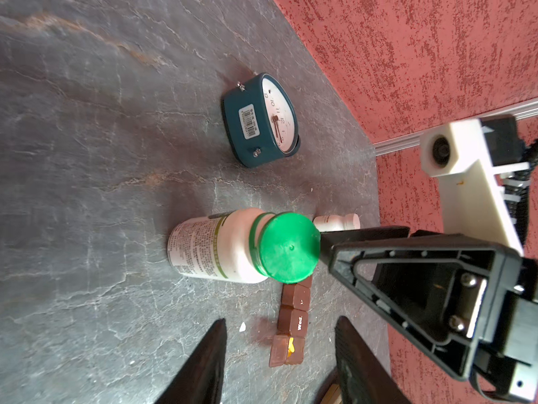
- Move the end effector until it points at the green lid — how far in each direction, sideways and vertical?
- 0.6 centimetres to the right, 0.9 centimetres up
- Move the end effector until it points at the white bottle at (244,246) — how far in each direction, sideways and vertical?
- 2.1 centimetres to the left, 0.0 centimetres up
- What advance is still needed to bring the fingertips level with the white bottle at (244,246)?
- 5.4 centimetres
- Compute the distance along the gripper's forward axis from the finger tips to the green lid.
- 5.0 centimetres
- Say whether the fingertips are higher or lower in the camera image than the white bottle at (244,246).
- lower
